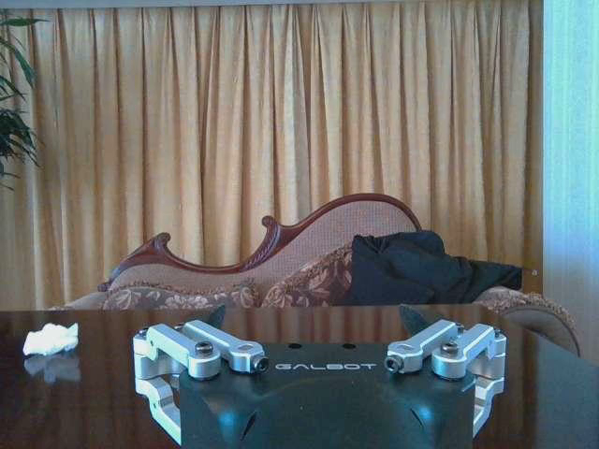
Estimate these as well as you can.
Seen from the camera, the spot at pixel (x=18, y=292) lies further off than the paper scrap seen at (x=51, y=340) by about 1.96 meters.
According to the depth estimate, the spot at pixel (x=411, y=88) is 2.42 meters from the camera.
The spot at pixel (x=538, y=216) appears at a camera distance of 2.43 meters.
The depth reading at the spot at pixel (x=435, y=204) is 2.44 meters.
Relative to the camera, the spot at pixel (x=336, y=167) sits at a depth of 2.43 meters.
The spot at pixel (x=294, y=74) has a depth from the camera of 2.38 meters.
